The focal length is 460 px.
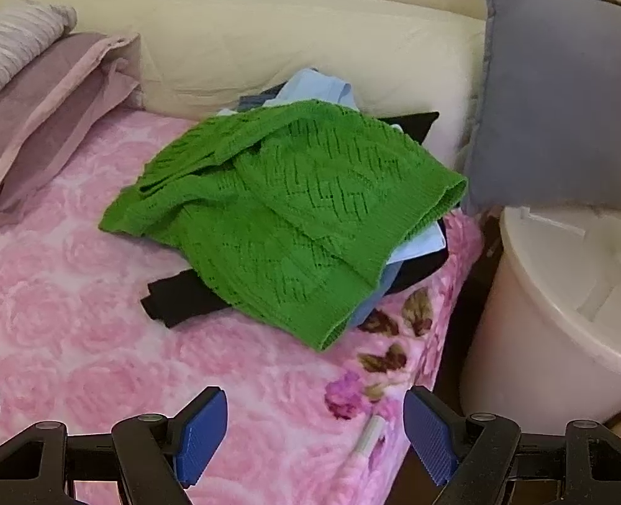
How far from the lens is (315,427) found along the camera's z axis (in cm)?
50.6

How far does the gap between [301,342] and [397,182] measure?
0.763 feet

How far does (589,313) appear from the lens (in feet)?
2.011

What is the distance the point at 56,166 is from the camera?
0.842 metres

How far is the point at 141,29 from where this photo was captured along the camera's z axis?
0.890 metres

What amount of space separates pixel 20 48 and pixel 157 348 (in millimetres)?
684

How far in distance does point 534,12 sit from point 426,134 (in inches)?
11.13

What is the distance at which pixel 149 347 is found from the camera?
0.584 meters

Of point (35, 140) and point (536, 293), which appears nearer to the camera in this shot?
point (536, 293)

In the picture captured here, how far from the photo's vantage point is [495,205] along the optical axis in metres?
0.760

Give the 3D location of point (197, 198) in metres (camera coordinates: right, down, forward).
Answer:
(-0.157, -0.077, 0.636)

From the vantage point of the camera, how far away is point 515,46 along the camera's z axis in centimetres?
61.6

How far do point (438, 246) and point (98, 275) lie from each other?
0.504 m

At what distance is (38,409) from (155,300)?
0.734ft

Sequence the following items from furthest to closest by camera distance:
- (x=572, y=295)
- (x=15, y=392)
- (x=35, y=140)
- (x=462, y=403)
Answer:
(x=462, y=403), (x=35, y=140), (x=572, y=295), (x=15, y=392)

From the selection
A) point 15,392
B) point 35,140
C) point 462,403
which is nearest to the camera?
point 15,392

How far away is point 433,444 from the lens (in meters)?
0.096

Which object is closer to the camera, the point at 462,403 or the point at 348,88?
the point at 348,88

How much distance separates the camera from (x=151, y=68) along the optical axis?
36.46 inches

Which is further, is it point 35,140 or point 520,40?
point 35,140

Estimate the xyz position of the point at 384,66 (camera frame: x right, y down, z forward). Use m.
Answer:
(0.126, -0.321, 0.751)

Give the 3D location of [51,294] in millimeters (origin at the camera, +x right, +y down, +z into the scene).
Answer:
(-406, 59, 648)

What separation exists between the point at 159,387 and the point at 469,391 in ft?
2.420
